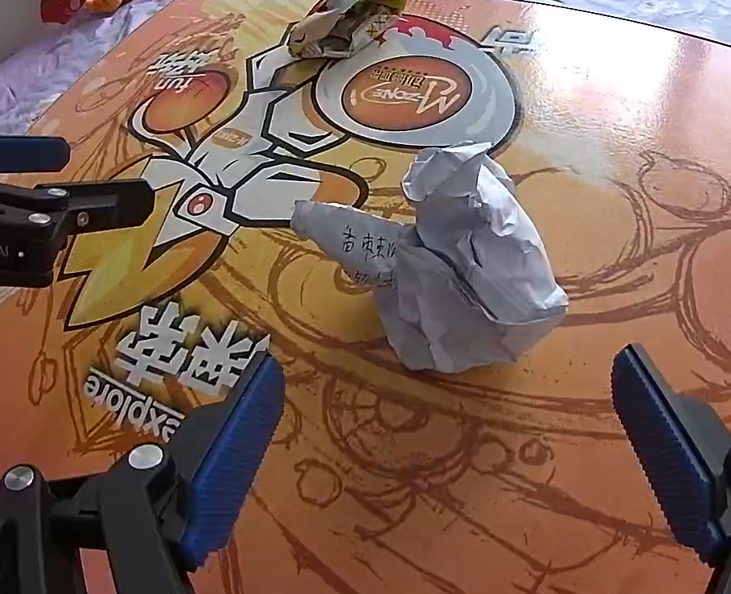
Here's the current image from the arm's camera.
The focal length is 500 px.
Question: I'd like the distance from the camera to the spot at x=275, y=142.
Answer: About 21.9 cm

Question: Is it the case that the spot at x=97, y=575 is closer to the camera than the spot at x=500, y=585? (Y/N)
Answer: N

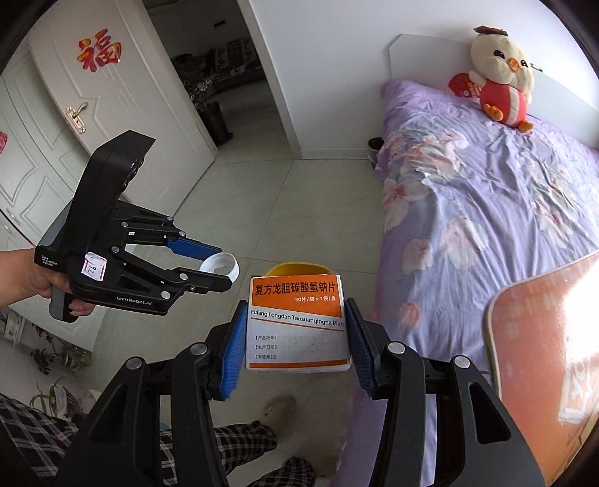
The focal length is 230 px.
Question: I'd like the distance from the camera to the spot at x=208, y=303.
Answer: About 101.3 cm

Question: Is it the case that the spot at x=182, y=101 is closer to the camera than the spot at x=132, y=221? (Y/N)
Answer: N

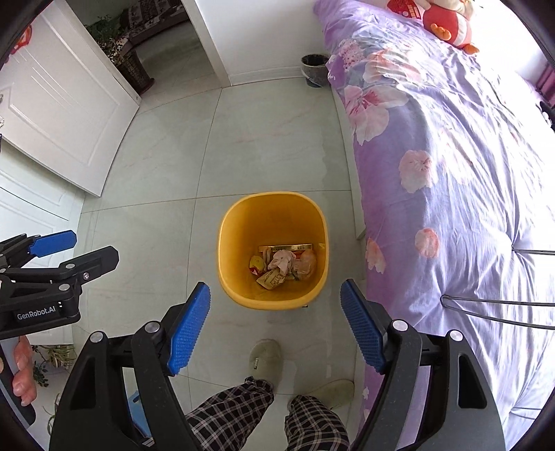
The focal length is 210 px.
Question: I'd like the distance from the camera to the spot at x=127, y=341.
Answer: About 6.5 cm

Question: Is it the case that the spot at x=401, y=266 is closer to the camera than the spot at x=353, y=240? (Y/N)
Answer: Y

